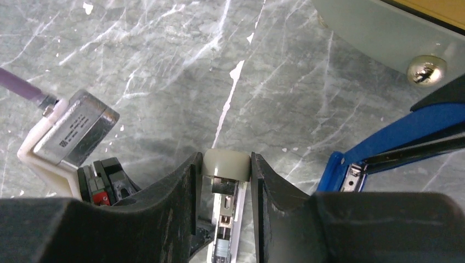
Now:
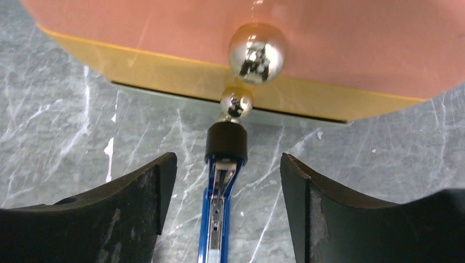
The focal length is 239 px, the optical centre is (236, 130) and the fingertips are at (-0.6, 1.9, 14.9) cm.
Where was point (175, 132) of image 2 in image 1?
[317, 73]
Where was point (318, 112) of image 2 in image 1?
out of view
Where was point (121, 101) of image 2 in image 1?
[264, 19]
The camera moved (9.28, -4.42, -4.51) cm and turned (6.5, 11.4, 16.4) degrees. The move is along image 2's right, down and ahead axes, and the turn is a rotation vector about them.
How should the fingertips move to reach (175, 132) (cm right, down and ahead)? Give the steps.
Same point in image 1: (317, 73)
Lens distortion: small
With the camera's turn undone = (317, 73) rotated by (-6.5, -11.4, -16.4) degrees = (252, 90)
Disparity in x = 252 - 175 = 77 px
Pixels from centre = 252 - 236 = 16 px
Depth = (focal length × move right - pixels from centre × move ahead) / disparity = (239 × 9.28 - 16 × (-4.51)) / 77 = (2217.92 - (-72.16)) / 77 = 2290.08 / 77 = 29.7 cm
Right of the camera = (x - centre x) × depth / focal length = (175 - 236) × 29.7 / 239 = -7.6 cm
Down from the camera = (y - centre y) × depth / focal length = (132 - 130) × 29.7 / 239 = 0.2 cm
From the fingertips = (right, down, depth) - fingertips = (-7.6, 0.2, 29.7) - (-0.6, 1.9, 14.9) = (-7.0, -1.7, 14.8) cm
Would closing now pinch that exact spot? no
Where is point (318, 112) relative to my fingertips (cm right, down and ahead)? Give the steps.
Same point in image 1: out of view, so can't triangulate
Depth by eye ≈ 18.8 cm
Right of the camera = (x - centre x) × depth / focal length = (318 - 236) × 18.8 / 239 = 6.5 cm
Down from the camera = (y - centre y) × depth / focal length = (112 - 130) × 18.8 / 239 = -1.4 cm
From the fingertips = (right, down, depth) - fingertips = (6.5, -1.4, 18.8) - (-0.6, 1.9, 14.9) = (7.1, -3.3, 3.9) cm
Would closing now pinch that exact spot? no
